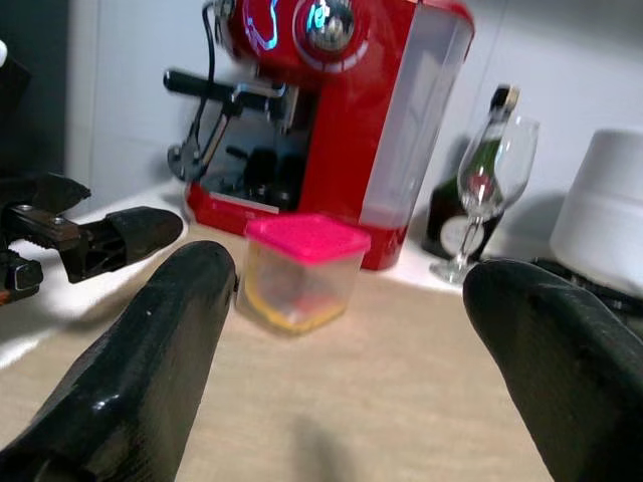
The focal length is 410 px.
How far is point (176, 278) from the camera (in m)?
0.076
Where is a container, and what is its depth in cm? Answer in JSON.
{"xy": [304, 256], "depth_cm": 25.9}
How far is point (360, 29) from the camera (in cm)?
38.2
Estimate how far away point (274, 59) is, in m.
0.397
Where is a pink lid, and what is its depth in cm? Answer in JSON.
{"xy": [311, 238], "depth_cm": 29.2}
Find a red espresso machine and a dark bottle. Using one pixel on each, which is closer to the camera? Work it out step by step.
Red espresso machine: pixel (356, 74), depth: about 39.8 cm
Dark bottle: pixel (447, 215), depth: about 56.2 cm
Compare the depths: 39.8 < 56.2
Closer: red espresso machine
